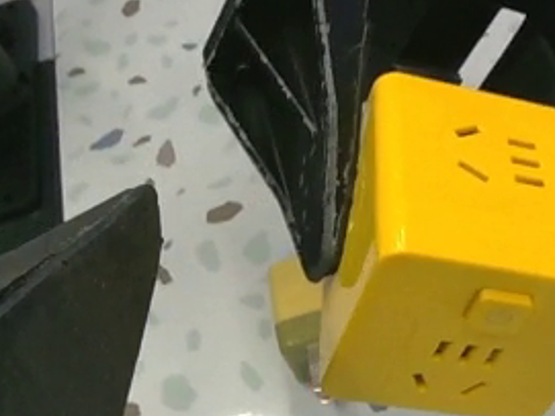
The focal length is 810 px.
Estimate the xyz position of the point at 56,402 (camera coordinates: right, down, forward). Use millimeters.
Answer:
(-28, 25, 114)

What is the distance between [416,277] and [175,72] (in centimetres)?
38.9

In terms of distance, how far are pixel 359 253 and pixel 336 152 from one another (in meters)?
0.032

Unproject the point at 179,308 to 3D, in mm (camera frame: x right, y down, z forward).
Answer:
(-48, 49, 426)

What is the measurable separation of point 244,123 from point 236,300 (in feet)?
0.649

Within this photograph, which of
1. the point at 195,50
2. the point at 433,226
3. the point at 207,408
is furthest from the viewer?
the point at 195,50

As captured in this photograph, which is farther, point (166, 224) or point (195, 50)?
point (195, 50)

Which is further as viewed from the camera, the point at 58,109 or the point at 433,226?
the point at 58,109

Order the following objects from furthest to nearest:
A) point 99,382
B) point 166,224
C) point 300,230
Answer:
point 166,224
point 300,230
point 99,382

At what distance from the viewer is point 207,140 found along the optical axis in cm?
48.7

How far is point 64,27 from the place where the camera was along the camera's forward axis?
58.8 centimetres

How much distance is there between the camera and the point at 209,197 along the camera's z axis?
18.20 inches

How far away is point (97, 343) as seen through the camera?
0.127 metres

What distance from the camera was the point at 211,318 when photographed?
0.418 m

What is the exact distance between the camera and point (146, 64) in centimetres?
54.2

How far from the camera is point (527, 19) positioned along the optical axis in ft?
0.826

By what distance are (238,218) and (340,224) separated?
0.250 m

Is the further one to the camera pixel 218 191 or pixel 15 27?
pixel 15 27

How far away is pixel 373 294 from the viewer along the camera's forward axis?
0.171 meters

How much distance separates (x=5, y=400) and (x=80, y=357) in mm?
21

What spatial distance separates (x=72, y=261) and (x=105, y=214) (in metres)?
0.018

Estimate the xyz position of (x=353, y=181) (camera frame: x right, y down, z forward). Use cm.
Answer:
(1.9, -0.7, 20.1)

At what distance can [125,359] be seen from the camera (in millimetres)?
140
